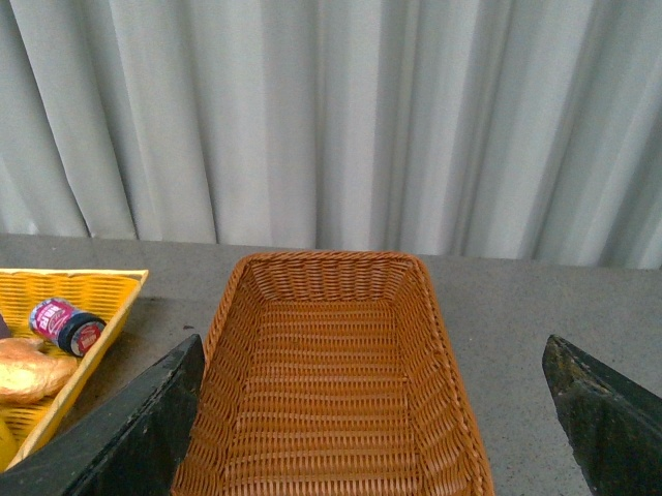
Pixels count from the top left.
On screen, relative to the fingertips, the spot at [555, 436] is lower.
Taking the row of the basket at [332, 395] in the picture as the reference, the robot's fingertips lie above it.
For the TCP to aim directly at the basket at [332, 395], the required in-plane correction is 1cm left and 26cm down.
